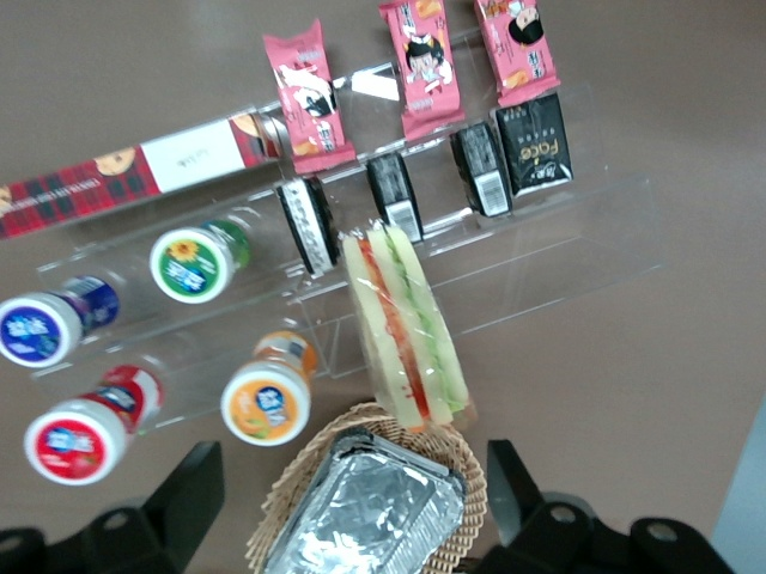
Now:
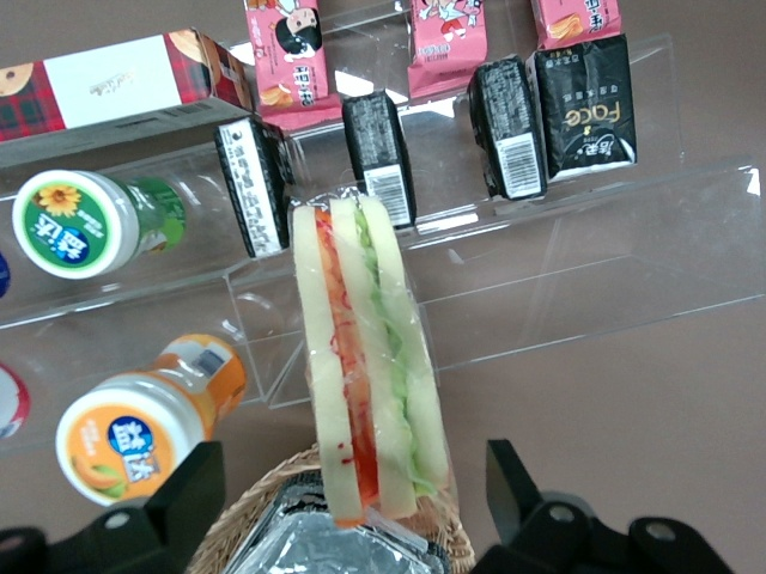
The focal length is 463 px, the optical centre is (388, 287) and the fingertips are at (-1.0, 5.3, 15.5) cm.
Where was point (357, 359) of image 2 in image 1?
[404, 336]
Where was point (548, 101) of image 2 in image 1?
[508, 143]
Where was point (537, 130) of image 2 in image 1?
[502, 163]
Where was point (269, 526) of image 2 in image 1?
[328, 470]
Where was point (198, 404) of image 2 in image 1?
[302, 376]
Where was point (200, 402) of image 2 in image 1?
[302, 375]
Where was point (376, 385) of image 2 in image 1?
[418, 351]
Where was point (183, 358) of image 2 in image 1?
[280, 348]
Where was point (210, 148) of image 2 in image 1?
[262, 193]
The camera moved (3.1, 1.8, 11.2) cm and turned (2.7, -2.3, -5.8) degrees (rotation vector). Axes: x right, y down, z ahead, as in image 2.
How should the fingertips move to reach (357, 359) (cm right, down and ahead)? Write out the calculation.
Match in image 1: (404, 336)
Lens distortion: small
With the camera's turn undone = (404, 336) rotated by (-2.7, 2.3, 5.8) degrees = (417, 361)
Disparity in x = 417 - 357 = 60 px
Pixels from centre = 417 - 388 = 29 px
Depth = (focal length * move right - pixels from centre * move ahead) / disparity = (463 * 3.1 - 29 * 11.2) / 60 = (1435.3 - 324.8) / 60 = 1110.5 / 60 = 18.5 cm
Right of the camera = (x - centre x) * depth / focal length = (357 - 388) * 18.5 / 463 = -1.2 cm
Down from the camera = (y - centre y) * depth / focal length = (359 - 287) * 18.5 / 463 = 2.9 cm
Offset = (right, down, depth) - fingertips = (-1.2, 2.9, 18.5) - (-1.0, 5.3, 15.5) = (-0.2, -2.4, 3.0) cm
Between the fingers? no
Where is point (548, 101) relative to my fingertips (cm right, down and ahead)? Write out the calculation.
Match in image 1: (508, 143)
Lens distortion: small
With the camera's turn undone = (508, 143) rotated by (-2.7, 2.3, 5.8) degrees = (539, 179)
Disparity in y = 179 - 101 = 78 px
Pixels from centre = 179 - 287 = -108 px
Depth = (focal length * move down - pixels from centre * move ahead) / disparity = (463 * 1.8 - (-108) * 11.2) / 78 = (833.4 - (-1209.6)) / 78 = 2043 / 78 = 26.2 cm
Right of the camera ≈ 9.2 cm
Down from the camera ≈ -10.7 cm
Offset = (right, down, depth) - fingertips = (9.2, -10.7, 26.2) - (-1.0, 5.3, 15.5) = (10.2, -16.0, 10.7) cm
Between the fingers? no
